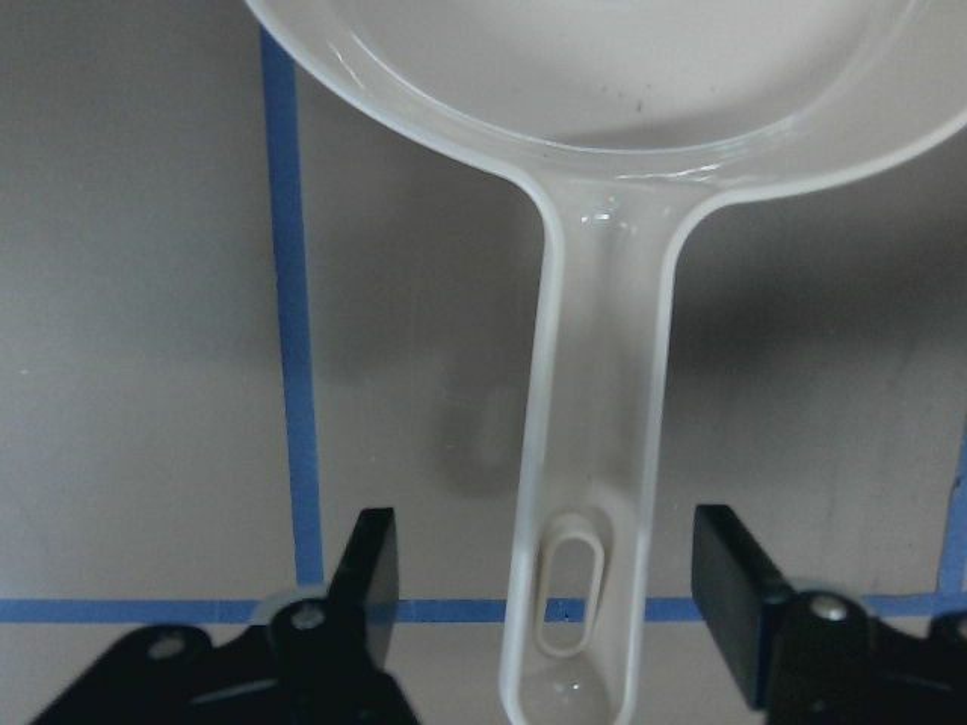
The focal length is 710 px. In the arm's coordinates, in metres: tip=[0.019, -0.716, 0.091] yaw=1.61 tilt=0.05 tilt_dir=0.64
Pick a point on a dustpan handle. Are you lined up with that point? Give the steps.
Dustpan handle: pixel (588, 452)
Where the gripper would land: (543, 512)
Gap right in the image ≈ 0.012 m
Gap up in the image ≈ 0.013 m
Image right, in the arm's axes = (cos(yaw), sin(yaw)) = (cos(1.61), sin(1.61)) = (-0.039, 0.999)
Image up, in the arm's axes = (-sin(yaw), cos(yaw)) = (-0.999, -0.039)
Move = gap right × image right + gap up × image up = 0.012 × (-0.039, 0.999) + 0.013 × (-0.999, -0.039) = (-0.013, 0.011) m
New position = tip + move = (0.019, -0.716) + (-0.013, 0.011) = (0.006, -0.705) m
Length of the move = √((-0.013)² + 0.011²) = 0.017 m
Lined up (within 0.02 m)? 0.017 < 0.02, so yes
